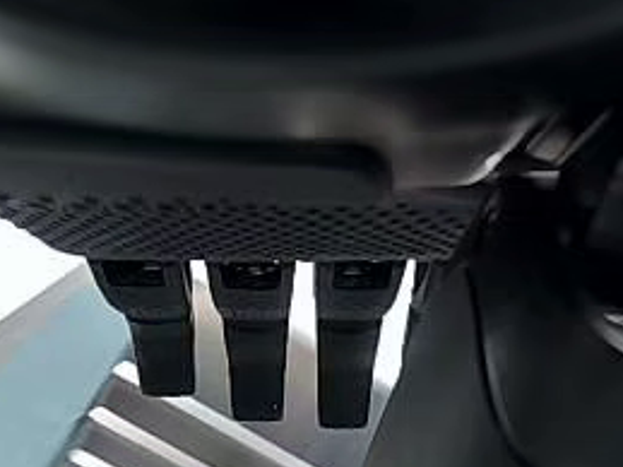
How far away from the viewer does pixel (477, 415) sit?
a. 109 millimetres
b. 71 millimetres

b

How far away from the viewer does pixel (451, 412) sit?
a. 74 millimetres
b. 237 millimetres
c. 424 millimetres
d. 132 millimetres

a

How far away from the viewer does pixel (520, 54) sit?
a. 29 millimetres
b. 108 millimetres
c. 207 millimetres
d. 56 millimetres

d

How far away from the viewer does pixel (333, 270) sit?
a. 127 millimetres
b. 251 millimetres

a

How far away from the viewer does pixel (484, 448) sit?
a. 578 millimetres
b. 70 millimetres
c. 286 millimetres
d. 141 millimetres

b

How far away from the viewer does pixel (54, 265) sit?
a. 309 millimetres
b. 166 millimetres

a

